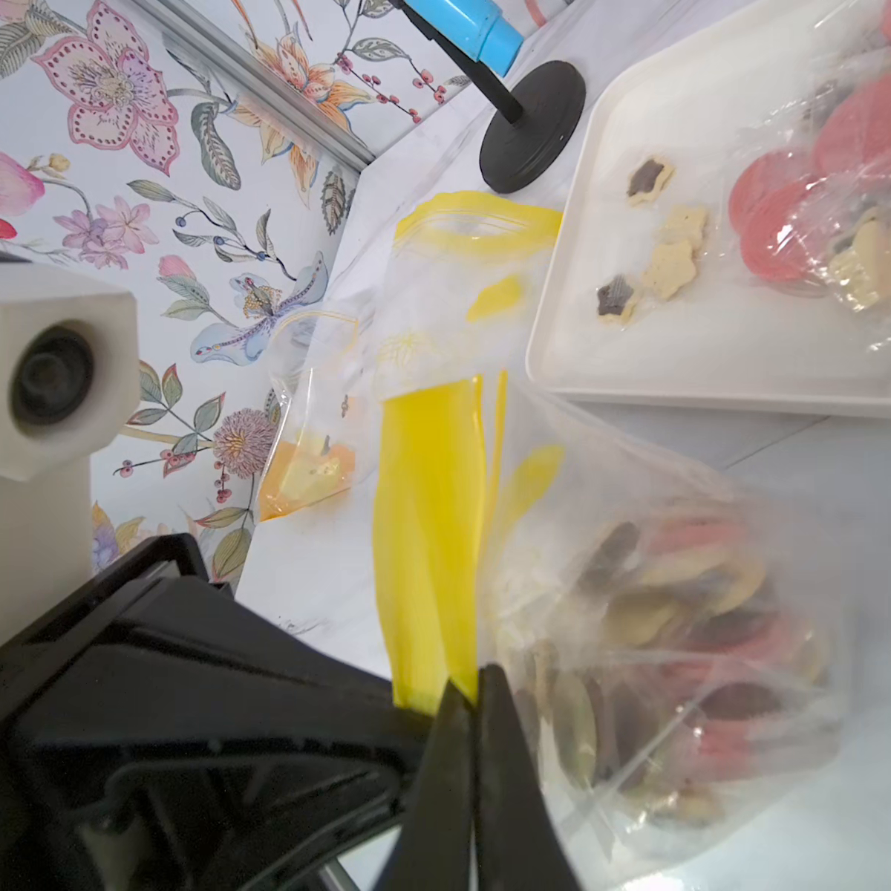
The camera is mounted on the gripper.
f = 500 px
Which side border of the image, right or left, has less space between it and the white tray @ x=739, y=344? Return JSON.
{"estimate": "right"}
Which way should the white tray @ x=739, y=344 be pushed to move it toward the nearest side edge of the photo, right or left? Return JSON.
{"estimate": "right"}
